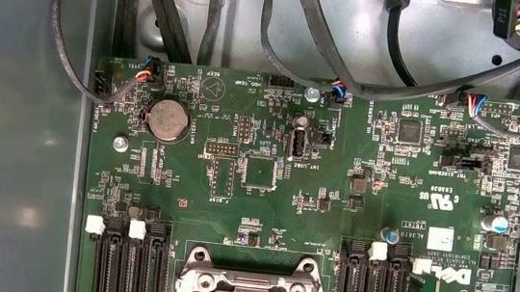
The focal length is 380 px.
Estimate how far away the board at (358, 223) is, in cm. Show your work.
True size: about 22.8 cm
Edge pixels: (89, 151), (515, 265)
Size in the image = sqrt((515 - 89)^2 + (265 - 151)^2) = 441 px
Depth = focal length * true size / size in the image = 380 * 22.8 / 441 = 19.6 cm
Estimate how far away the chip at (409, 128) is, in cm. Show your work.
True size: about 1.2 cm
Edge pixels: (408, 142), (410, 119)
Size in the image = sqrt((410 - 408)^2 + (142 - 119)^2) = 23 px
Depth = focal length * true size / size in the image = 380 * 1.2 / 23 = 19.8 cm
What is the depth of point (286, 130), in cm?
19.5
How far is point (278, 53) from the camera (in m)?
0.21
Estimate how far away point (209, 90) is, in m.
0.19
